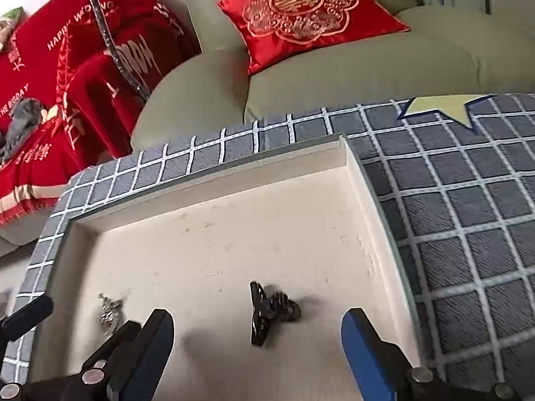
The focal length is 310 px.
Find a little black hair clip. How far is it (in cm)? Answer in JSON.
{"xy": [272, 313], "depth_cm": 18.8}
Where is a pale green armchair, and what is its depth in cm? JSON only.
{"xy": [365, 55], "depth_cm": 52.8}
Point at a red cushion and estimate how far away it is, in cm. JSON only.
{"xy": [310, 10], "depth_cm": 59.9}
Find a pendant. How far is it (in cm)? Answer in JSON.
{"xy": [110, 314], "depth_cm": 23.9}
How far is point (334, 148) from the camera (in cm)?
24.0
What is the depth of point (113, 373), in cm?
7.5
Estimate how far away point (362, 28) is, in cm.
57.2
